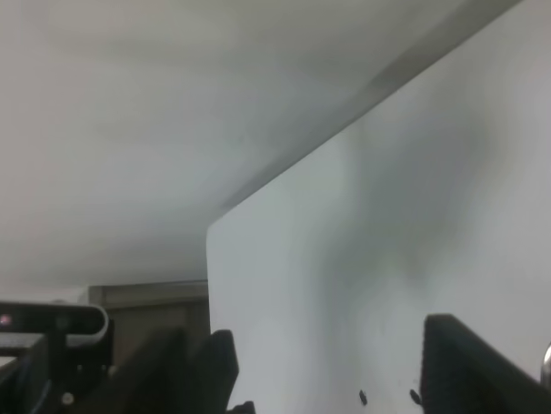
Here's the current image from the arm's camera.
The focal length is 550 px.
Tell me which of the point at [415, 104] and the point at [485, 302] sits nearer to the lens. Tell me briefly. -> The nearer one is the point at [485, 302].
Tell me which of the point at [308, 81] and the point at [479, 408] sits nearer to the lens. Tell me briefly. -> The nearer one is the point at [479, 408].
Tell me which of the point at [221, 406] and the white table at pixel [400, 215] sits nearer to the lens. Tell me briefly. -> The nearer one is the point at [221, 406].
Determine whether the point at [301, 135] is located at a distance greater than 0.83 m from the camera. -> nope
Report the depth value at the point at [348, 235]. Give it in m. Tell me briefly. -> About 0.478 m.
